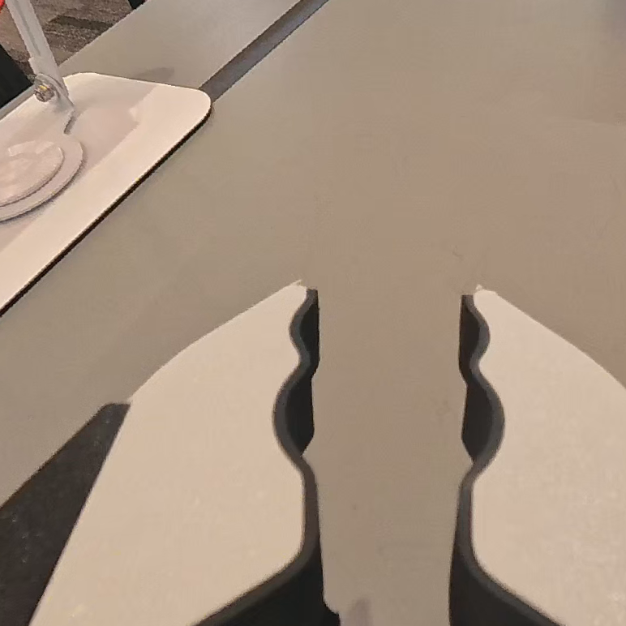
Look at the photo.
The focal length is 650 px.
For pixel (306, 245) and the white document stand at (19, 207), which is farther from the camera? the white document stand at (19, 207)
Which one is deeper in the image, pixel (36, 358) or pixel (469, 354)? pixel (36, 358)
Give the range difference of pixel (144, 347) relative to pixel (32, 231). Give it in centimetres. -8.4 centimetres
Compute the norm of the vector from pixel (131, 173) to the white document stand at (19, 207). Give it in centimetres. 6.8 centimetres
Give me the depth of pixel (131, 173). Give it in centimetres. 41.5 centimetres
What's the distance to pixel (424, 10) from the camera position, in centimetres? 45.7 centimetres
